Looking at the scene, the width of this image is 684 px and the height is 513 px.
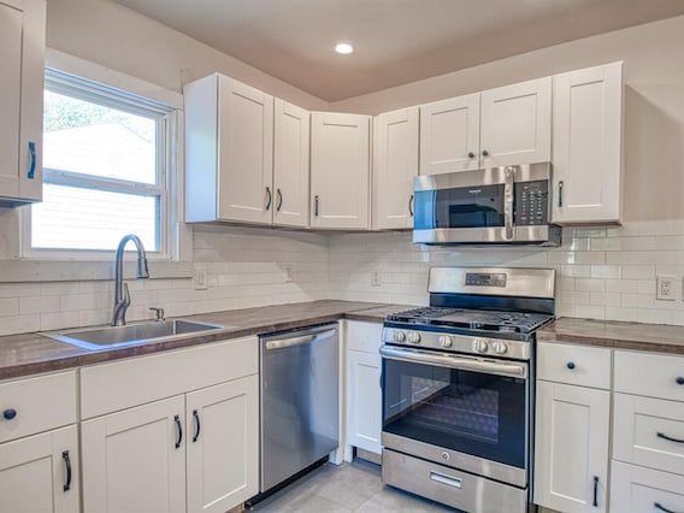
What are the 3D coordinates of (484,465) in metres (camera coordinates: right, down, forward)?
(0.67, 0.98, 2.06)

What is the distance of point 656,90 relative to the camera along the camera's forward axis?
7.43ft

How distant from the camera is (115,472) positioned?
164 centimetres

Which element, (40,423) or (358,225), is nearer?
(40,423)

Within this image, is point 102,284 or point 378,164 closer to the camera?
point 102,284

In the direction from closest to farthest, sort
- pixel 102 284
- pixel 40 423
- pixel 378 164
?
pixel 40 423, pixel 102 284, pixel 378 164

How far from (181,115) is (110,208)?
65 cm

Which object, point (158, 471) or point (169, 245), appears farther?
point (169, 245)

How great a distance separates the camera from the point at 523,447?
6.49ft

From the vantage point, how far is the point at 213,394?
198 centimetres

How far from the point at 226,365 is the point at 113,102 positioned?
1.46m

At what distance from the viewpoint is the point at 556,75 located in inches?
91.5

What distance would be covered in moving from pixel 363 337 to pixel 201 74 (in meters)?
1.82

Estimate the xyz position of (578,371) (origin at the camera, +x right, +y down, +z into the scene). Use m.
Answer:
(1.05, 0.51, 1.92)

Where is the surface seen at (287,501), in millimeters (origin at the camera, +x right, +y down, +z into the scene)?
(-280, 1262, 2296)

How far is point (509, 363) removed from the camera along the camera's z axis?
2.00 metres

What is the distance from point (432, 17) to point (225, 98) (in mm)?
1157

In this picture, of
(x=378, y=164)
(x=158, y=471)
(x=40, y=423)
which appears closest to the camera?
(x=40, y=423)

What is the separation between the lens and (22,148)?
1.65 m

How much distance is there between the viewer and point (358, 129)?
2961 mm

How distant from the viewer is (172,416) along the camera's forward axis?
182 cm

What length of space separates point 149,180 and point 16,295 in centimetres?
87

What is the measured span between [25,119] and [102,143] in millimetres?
631
